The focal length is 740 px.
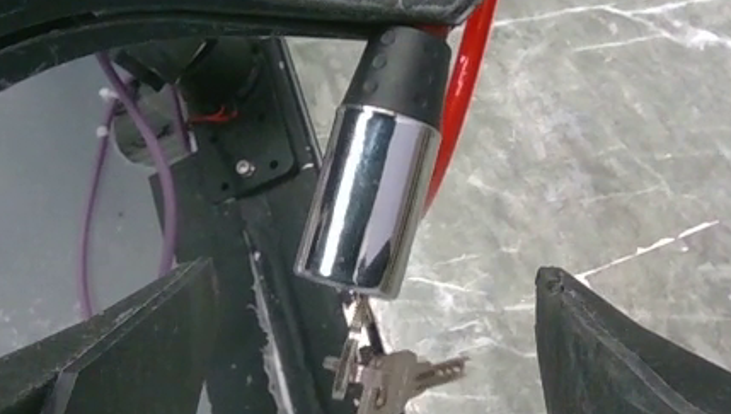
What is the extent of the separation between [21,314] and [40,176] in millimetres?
111

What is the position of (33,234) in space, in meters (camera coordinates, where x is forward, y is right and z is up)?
(0.591, -0.260, -0.021)

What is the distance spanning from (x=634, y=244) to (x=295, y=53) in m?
0.283

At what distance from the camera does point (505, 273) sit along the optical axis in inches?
18.14

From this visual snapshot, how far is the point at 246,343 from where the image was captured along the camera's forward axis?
0.502 m

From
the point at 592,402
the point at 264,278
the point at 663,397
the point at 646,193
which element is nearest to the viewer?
the point at 663,397

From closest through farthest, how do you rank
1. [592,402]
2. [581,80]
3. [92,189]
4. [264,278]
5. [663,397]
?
[663,397]
[592,402]
[581,80]
[264,278]
[92,189]

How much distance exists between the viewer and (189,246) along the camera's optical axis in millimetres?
538

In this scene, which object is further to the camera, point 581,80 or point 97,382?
point 581,80

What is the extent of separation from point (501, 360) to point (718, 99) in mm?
209

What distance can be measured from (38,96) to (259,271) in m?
0.271

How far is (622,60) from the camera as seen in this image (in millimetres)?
473

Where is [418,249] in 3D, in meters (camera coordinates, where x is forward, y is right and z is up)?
(0.484, 0.035, -0.028)

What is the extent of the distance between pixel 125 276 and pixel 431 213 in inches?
9.17

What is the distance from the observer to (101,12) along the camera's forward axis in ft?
0.532

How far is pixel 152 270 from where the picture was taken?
54.4cm

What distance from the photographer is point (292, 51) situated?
56.2cm

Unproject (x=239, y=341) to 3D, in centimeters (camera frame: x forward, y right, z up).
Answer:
(50.4, -8.4, -9.0)

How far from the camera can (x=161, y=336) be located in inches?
4.68

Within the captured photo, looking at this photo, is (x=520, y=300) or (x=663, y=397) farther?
(x=520, y=300)

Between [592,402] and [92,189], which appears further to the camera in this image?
[92,189]

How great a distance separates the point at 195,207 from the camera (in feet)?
1.788
